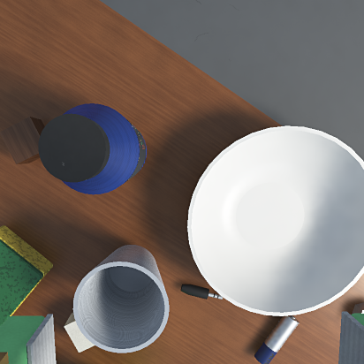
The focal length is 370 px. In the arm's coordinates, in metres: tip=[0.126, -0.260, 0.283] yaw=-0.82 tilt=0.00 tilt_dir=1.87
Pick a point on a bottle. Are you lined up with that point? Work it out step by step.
Bottle: at (88, 148)
Spot straight below the gripper: (175, 223)
Offset right in the picture ≈ -0.043 m
Offset up in the picture ≈ 0.064 m
Picture right, in the arm's axes = (cos(yaw), sin(yaw)) = (cos(-0.82), sin(-0.82)) = (0.682, -0.731)
Picture up, in the arm's axes = (-sin(yaw), cos(yaw)) = (0.731, 0.682)
Move = offset right · picture right + offset up · picture up = -0.043 · (0.682, -0.731) + 0.064 · (0.731, 0.682) = (0.017, 0.075) m
Goal = tip + move = (0.126, -0.260) + (0.017, 0.075) = (0.143, -0.185) m
Length of the move = √(0.017² + 0.075²) = 0.077 m
Lined up (within 0.02 m)? 0.077 ≥ 0.02, so no
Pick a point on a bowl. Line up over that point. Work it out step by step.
Bowl: at (285, 221)
Spot straight below the gripper: (175, 223)
Offset right in the picture ≈ 0.095 m
Offset up in the picture ≈ 0.002 m
Picture right, in the arm's axes = (cos(yaw), sin(yaw)) = (cos(-0.82), sin(-0.82)) = (0.682, -0.731)
Picture up, in the arm's axes = (-sin(yaw), cos(yaw)) = (0.731, 0.682)
Move = offset right · picture right + offset up · picture up = 0.095 · (0.682, -0.731) + 0.002 · (0.731, 0.682) = (0.066, -0.068) m
Goal = tip + move = (0.126, -0.260) + (0.066, -0.068) = (0.192, -0.328) m
Length of the move = √(0.066² + (-0.068)²) = 0.095 m
Already lined up (within 0.02 m)? 0.095 ≥ 0.02, so no
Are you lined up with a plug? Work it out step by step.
Plug: at (198, 291)
Spot straight below the gripper: (175, 223)
Offset right in the picture ≈ 0.019 m
Offset up in the picture ≈ -0.060 m
Picture right, in the arm's axes = (cos(yaw), sin(yaw)) = (cos(-0.82), sin(-0.82)) = (0.682, -0.731)
Picture up, in the arm's axes = (-sin(yaw), cos(yaw)) = (0.731, 0.682)
Move = offset right · picture right + offset up · picture up = 0.019 · (0.682, -0.731) + (-0.060) · (0.731, 0.682) = (-0.031, -0.055) m
Goal = tip + move = (0.126, -0.260) + (-0.031, -0.055) = (0.095, -0.315) m
Length of the move = √((-0.031)² + (-0.055)²) = 0.063 m
Lined up (within 0.02 m)? 0.063 ≥ 0.02, so no
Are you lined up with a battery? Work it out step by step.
Battery: at (276, 339)
Spot straight below the gripper: (175, 223)
Offset right in the picture ≈ 0.088 m
Offset up in the picture ≈ -0.104 m
Picture right, in the arm's axes = (cos(yaw), sin(yaw)) = (cos(-0.82), sin(-0.82)) = (0.682, -0.731)
Picture up, in the arm's axes = (-sin(yaw), cos(yaw)) = (0.731, 0.682)
Move = offset right · picture right + offset up · picture up = 0.088 · (0.682, -0.731) + (-0.104) · (0.731, 0.682) = (-0.016, -0.135) m
Goal = tip + move = (0.126, -0.260) + (-0.016, -0.135) = (0.110, -0.395) m
Length of the move = √((-0.016)² + (-0.135)²) = 0.136 m
Lined up (within 0.02 m)? 0.136 ≥ 0.02, so no
